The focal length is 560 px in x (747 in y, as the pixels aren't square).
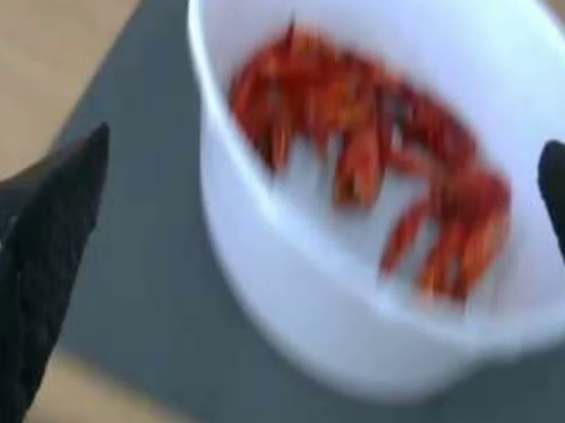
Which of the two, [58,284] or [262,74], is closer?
[58,284]

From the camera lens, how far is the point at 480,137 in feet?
1.22

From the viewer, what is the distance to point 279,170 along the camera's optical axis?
1.111 feet

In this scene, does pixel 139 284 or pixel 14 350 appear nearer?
pixel 14 350

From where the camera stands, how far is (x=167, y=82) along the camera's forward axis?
0.36 m

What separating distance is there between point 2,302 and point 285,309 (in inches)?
7.50

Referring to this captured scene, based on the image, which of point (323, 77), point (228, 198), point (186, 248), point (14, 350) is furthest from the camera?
point (323, 77)

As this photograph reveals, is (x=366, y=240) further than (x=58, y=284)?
Yes

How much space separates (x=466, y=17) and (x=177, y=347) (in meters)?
0.23

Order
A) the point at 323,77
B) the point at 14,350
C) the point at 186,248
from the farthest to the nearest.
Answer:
the point at 323,77
the point at 186,248
the point at 14,350

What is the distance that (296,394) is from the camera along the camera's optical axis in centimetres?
29.0

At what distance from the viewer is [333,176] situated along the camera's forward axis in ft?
1.14

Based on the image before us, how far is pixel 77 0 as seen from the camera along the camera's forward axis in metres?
0.36

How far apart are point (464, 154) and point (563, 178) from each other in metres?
0.26

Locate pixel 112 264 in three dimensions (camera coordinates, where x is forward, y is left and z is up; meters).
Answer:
(0.291, 0.088, -0.020)

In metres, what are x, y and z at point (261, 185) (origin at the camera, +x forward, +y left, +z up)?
(0.227, 0.009, 0.008)

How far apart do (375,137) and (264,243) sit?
125 millimetres

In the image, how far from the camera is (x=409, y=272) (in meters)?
0.33

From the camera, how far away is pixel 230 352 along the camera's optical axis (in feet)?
0.95

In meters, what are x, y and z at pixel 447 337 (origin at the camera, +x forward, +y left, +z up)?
(0.227, -0.065, -0.037)

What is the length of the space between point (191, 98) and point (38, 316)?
26.7cm

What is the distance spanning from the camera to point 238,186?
0.791 ft

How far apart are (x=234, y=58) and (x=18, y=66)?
12.7 cm
